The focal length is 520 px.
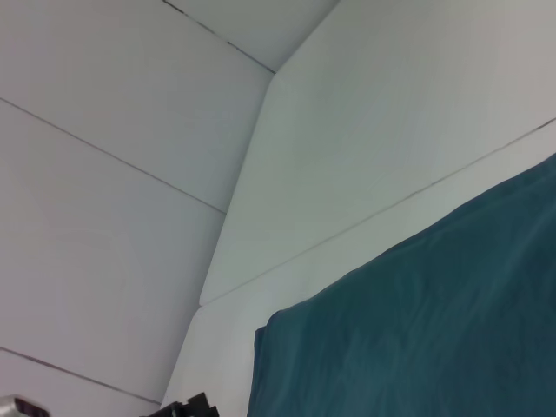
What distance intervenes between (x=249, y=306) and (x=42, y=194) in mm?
427

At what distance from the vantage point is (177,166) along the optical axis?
1.036 metres

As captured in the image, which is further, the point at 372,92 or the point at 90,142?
the point at 90,142

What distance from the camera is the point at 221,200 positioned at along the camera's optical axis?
1.068 metres

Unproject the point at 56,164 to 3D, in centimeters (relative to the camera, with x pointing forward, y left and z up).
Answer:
(91.9, 39.2, 8.0)

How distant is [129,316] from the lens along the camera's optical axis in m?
0.900

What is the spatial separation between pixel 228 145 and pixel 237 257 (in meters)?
0.326

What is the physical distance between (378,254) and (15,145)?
26.74 inches

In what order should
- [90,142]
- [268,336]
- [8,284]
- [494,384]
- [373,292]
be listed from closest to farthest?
[494,384], [373,292], [268,336], [8,284], [90,142]

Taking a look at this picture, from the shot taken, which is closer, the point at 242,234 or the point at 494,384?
the point at 494,384

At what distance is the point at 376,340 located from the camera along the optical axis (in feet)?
1.488

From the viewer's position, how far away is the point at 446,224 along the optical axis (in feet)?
1.450

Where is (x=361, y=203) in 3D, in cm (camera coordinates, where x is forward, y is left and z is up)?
(58.7, -8.7, 0.8)

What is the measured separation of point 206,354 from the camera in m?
0.787

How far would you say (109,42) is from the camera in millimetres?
1001

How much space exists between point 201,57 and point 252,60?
119 millimetres

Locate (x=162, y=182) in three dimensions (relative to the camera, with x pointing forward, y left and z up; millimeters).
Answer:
(1012, 234, 55)

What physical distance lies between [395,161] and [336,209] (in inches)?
4.00

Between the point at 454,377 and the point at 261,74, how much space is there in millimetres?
922

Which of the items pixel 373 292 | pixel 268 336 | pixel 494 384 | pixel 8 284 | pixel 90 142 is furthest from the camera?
pixel 90 142

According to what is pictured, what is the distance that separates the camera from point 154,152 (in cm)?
101.6

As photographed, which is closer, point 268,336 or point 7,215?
point 268,336

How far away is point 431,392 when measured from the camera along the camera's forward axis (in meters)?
0.374
